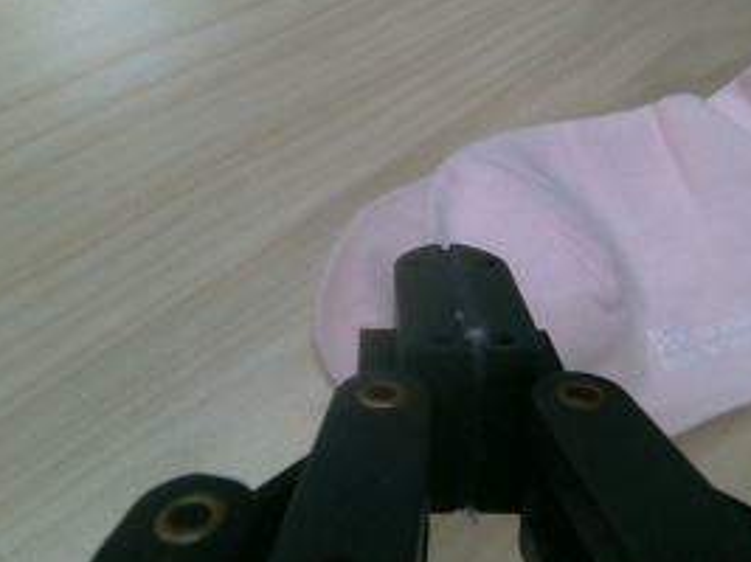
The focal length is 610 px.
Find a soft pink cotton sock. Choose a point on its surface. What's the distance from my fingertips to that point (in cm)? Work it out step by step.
Where the fingertips would meet: pixel (437, 299), depth: about 11.4 cm
Soft pink cotton sock: pixel (735, 234), depth: about 16.8 cm
Ahead = object depth - fingertip depth = 16.8 - 11.4 = 5.4 cm
Right of the fingertips: about 8.7 cm
Down from the fingertips: about -1.4 cm
Distance = sqrt(ahead^2 + right^2 + down^2) = sqrt(5.4^2 + 8.7^2 + (-1.4)^2) = 10.3 cm
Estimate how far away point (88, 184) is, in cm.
16.6
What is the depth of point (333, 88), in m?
0.194
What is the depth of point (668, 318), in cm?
15.7
